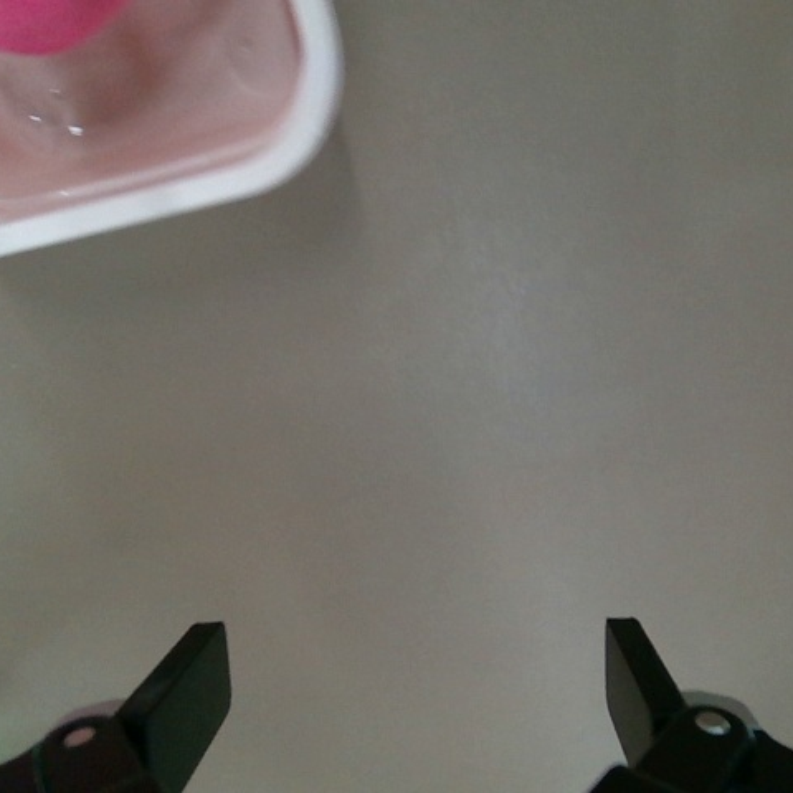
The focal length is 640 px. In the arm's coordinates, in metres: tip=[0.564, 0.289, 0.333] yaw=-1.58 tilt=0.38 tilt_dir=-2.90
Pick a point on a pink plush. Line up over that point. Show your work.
Pink plush: pixel (14, 25)
Going straight down, the gripper lands at: (391, 265)
Error right in the image ≈ -0.170 m
Error up in the image ≈ 0.146 m
Image right, in the arm's axes = (cos(yaw), sin(yaw)) = (cos(-1.58), sin(-1.58)) = (-0.009, -1.000)
Image up, in the arm's axes = (-sin(yaw), cos(yaw)) = (1.000, -0.009)
Move = error right × image right + error up × image up = -0.170 × (-0.009, -1.000) + 0.146 × (1.000, -0.009) = (0.148, 0.169) m
Target = tip + move = (0.564, 0.289) + (0.148, 0.169) = (0.712, 0.458) m
Length of the move = √(0.148² + 0.169²) = 0.225 m
Lined up before moving (within 0.02 m)? 0.225 ≥ 0.02, so no
